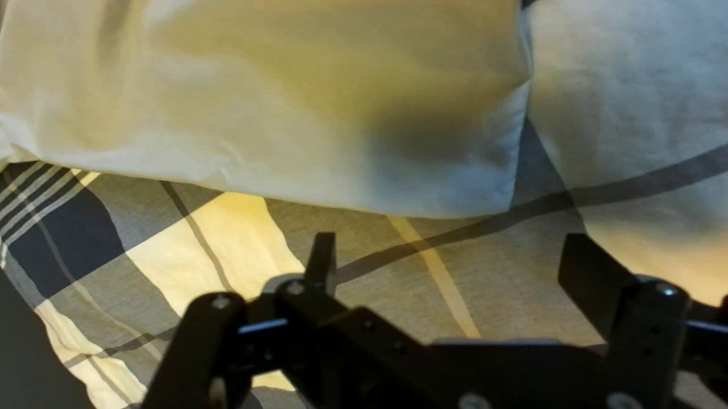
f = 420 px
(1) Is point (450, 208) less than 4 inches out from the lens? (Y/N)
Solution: N
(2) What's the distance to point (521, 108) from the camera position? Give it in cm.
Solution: 16.3 centimeters
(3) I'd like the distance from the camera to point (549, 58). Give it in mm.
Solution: 155 millimeters
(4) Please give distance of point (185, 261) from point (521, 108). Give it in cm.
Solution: 26.6 centimeters
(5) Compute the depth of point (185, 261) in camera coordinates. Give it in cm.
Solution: 32.0 centimeters
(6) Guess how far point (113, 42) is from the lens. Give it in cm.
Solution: 24.5 centimeters
